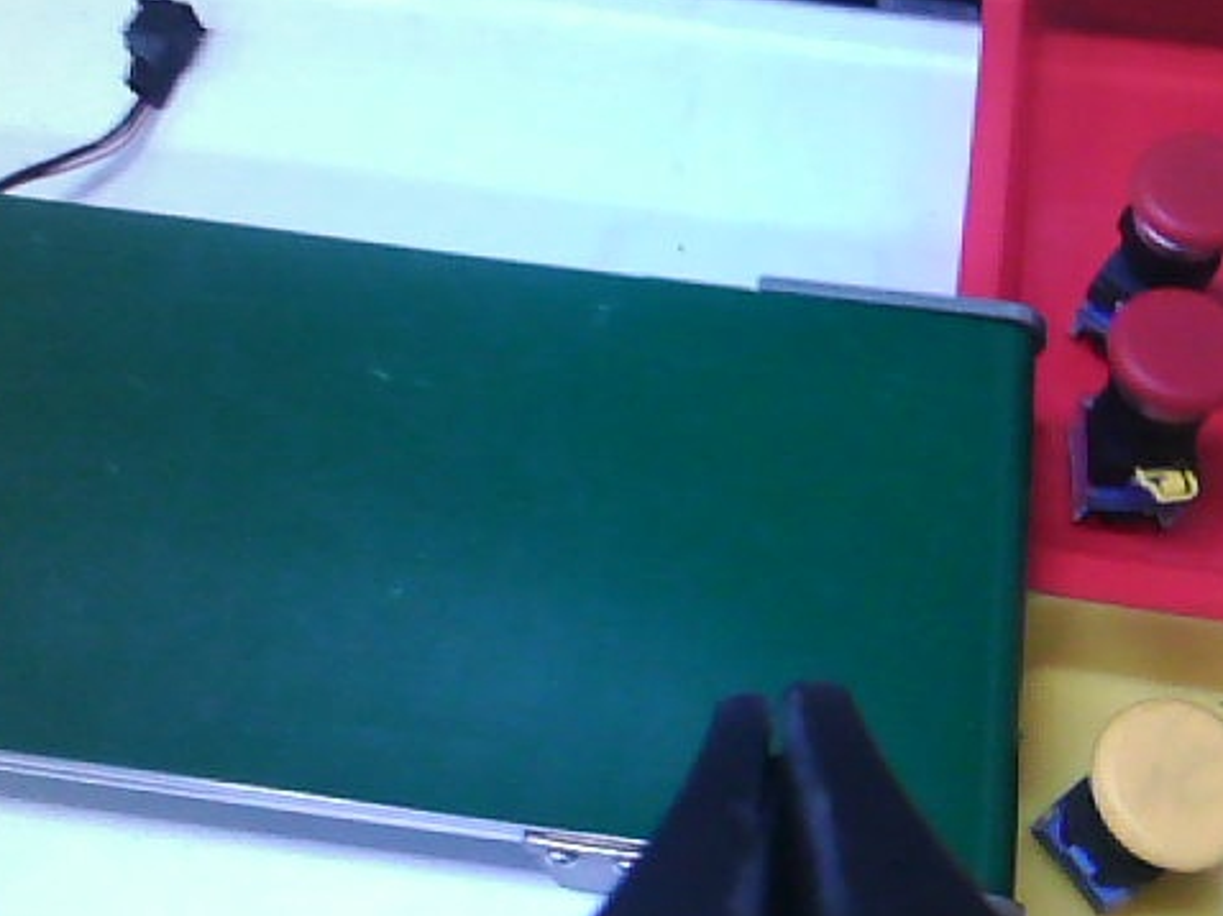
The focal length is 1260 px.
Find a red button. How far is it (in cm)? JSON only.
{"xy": [1178, 349], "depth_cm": 33.3}
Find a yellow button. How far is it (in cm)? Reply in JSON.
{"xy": [1173, 771], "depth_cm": 28.6}
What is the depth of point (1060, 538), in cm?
38.7
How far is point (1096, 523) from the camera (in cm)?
39.0
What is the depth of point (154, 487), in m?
0.32
